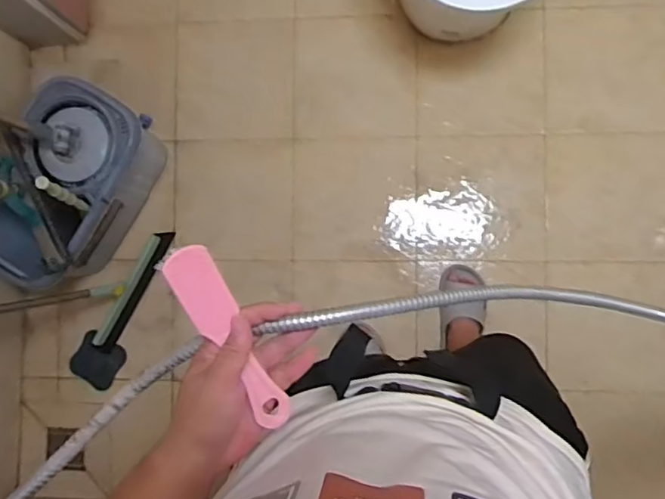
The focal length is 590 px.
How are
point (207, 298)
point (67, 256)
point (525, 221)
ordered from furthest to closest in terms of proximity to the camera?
point (525, 221) → point (67, 256) → point (207, 298)

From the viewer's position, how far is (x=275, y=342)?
48.1 centimetres

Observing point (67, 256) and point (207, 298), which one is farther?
point (67, 256)

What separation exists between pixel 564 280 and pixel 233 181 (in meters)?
0.80

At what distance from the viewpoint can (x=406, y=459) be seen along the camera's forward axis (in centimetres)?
40.8

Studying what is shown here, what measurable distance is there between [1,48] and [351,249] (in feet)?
2.98

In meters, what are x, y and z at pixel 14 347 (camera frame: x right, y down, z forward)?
(-0.772, 0.238, 1.432)

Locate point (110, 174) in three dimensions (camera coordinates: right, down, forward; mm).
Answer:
(-462, -157, 1227)

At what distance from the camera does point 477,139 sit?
1368mm

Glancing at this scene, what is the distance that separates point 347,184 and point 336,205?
0.181 feet

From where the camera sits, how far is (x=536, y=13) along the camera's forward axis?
134.0 centimetres

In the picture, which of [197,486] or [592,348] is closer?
[197,486]

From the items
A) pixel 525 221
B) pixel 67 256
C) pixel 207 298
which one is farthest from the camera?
pixel 525 221

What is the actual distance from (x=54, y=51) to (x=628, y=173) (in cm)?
138.5

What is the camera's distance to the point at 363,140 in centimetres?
138.8

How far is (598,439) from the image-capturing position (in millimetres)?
1295

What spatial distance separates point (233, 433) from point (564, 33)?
1.24m

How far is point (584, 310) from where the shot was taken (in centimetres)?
131.9

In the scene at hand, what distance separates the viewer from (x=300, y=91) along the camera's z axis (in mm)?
1403

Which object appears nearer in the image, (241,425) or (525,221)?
(241,425)

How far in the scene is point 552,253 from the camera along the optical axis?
1.34 meters

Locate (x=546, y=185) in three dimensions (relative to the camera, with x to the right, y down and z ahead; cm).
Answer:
(48.5, -14.5, 133.5)

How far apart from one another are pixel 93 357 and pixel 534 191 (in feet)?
3.68
